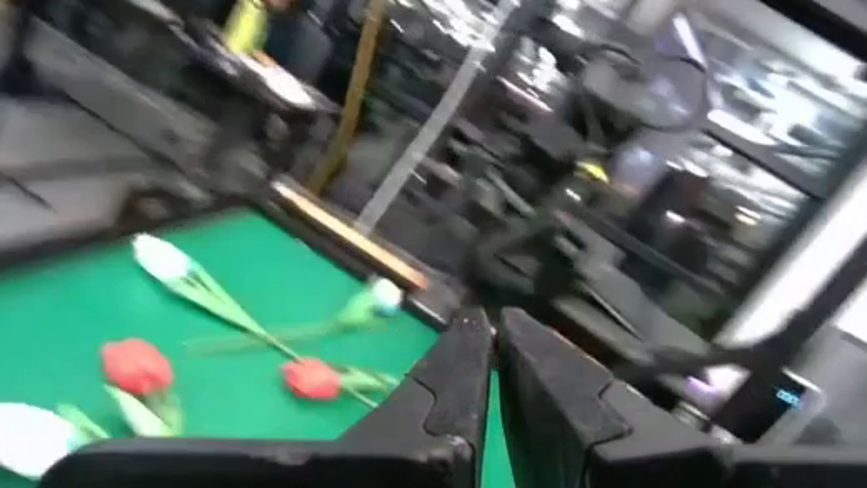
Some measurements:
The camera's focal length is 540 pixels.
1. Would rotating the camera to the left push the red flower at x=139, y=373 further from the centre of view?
no
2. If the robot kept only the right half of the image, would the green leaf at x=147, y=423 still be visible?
no
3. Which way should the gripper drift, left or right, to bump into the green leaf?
left
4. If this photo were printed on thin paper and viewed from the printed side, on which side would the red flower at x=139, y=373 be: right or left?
left
